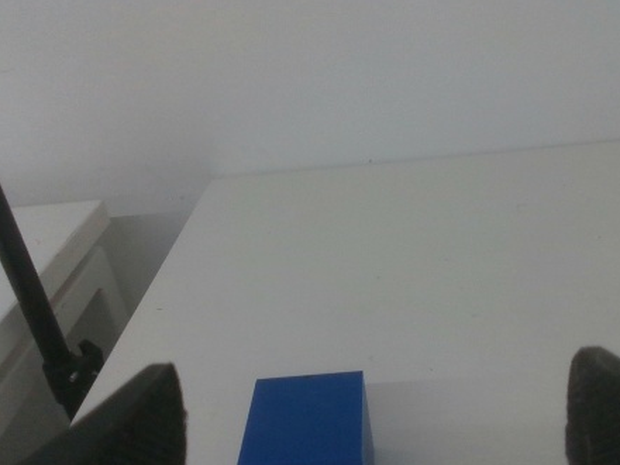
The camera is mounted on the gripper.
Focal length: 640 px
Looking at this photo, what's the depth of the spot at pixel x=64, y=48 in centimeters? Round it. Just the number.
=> 61
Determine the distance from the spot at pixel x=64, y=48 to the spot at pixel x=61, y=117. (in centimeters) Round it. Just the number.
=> 7
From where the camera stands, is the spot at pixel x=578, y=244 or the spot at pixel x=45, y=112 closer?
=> spot at pixel x=578, y=244
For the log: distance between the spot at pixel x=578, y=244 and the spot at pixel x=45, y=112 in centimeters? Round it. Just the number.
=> 51
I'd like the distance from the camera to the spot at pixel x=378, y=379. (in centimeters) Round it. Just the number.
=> 36
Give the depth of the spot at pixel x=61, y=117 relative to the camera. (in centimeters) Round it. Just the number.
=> 65
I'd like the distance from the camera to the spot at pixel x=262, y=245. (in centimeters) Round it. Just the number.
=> 53
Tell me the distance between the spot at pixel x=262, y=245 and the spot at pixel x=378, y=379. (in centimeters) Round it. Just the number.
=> 20
